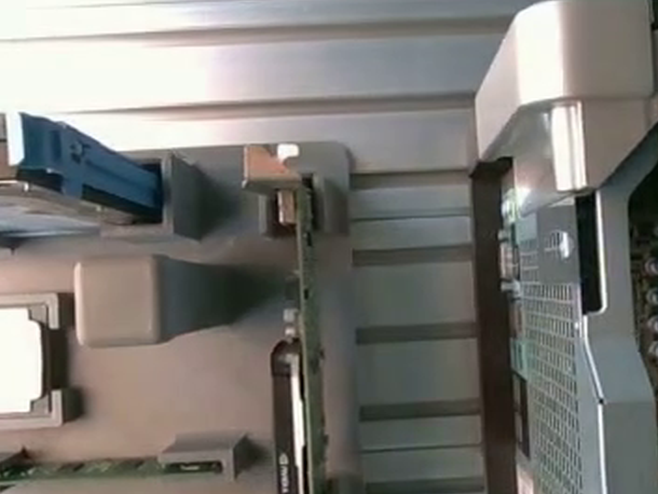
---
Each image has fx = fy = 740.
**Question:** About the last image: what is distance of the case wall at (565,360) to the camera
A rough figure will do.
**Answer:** I'd estimate 24 cm.

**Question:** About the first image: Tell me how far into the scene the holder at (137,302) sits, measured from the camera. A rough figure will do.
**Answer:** 24 cm, roughly.

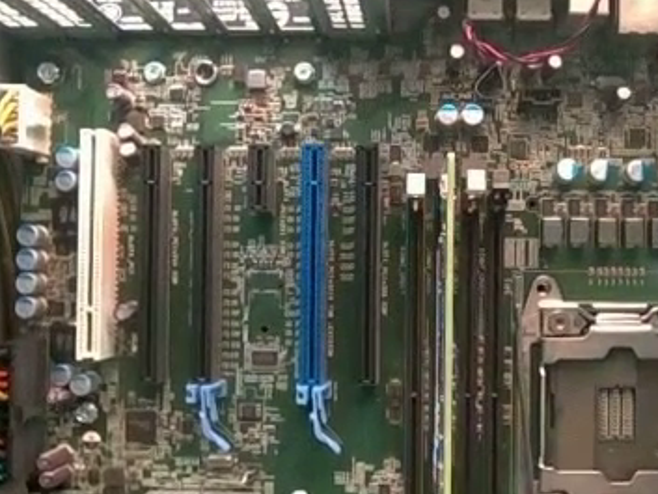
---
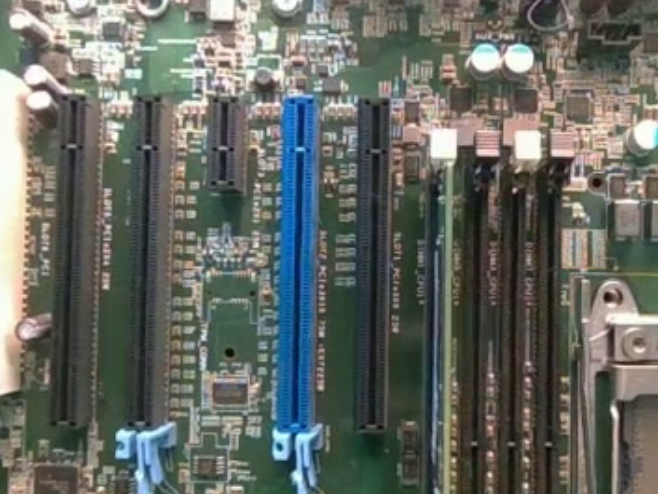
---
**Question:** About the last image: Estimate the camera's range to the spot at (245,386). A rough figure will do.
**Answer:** 21 cm.

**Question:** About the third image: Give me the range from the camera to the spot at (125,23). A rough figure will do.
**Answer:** Approximately 22 cm.

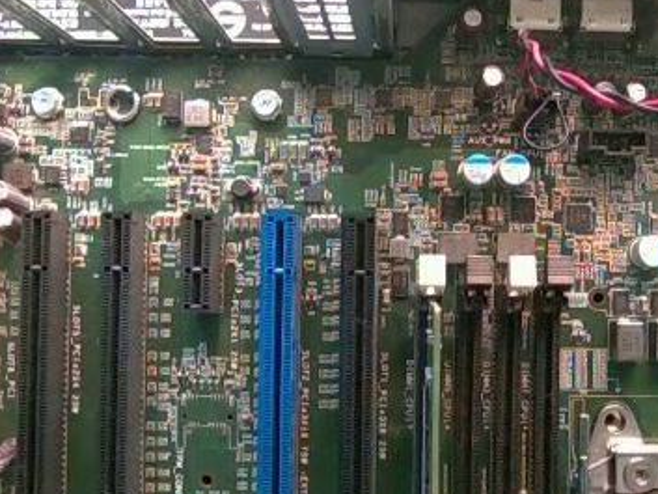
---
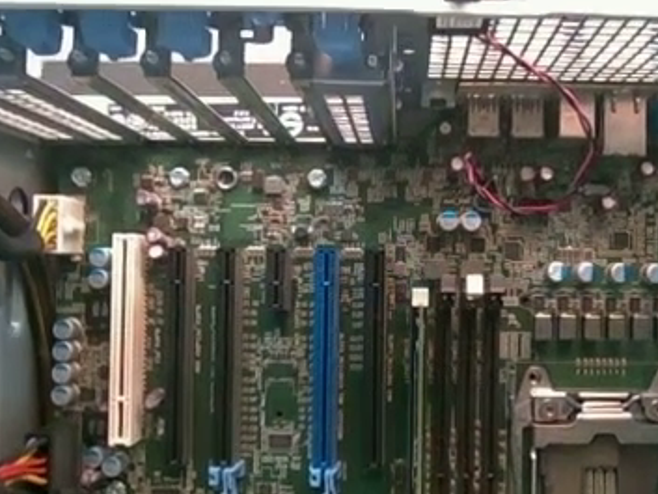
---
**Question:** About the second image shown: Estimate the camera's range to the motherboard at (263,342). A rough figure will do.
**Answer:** I'd say 29 cm.

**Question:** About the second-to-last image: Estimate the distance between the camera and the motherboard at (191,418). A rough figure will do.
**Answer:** The depth is 20 cm.

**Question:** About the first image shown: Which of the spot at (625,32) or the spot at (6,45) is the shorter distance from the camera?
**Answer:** Closer: the spot at (625,32)

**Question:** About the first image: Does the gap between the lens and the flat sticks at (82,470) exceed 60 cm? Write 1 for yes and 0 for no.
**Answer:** 0

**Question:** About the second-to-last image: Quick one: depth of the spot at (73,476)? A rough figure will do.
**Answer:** Its depth is about 20 cm.

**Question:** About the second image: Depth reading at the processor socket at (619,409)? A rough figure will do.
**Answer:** 27 cm, roughly.

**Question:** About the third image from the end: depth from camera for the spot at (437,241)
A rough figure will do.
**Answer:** The spot at (437,241) sits about 20 cm away.

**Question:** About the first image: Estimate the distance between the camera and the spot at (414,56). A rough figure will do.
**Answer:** 39 cm from the camera.

